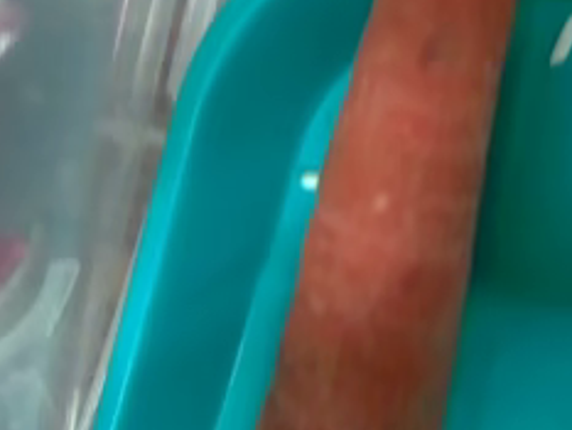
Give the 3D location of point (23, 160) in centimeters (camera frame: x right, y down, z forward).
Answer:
(-4.1, -0.9, 13.6)

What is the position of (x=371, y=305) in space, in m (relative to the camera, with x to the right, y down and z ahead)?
(0.011, 0.011, 0.097)

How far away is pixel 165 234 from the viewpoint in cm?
12.1

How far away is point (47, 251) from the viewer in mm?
137

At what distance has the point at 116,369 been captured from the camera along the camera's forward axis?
0.128 m

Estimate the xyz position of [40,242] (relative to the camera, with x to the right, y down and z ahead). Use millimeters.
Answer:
(-39, 4, 137)

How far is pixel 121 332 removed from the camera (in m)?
0.127

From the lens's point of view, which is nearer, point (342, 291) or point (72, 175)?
point (342, 291)

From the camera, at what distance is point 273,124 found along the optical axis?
0.400ft

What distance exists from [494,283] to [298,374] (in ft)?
0.115

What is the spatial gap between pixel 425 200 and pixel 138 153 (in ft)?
0.177

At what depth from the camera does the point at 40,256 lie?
0.138 meters

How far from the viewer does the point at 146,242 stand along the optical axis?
0.123 metres

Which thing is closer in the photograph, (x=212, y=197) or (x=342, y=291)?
(x=342, y=291)

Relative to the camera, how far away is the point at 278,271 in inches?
5.17

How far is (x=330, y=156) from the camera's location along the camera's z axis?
101mm

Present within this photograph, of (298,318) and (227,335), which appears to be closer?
(298,318)

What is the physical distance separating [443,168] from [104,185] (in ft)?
0.197

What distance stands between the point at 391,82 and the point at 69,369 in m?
0.076
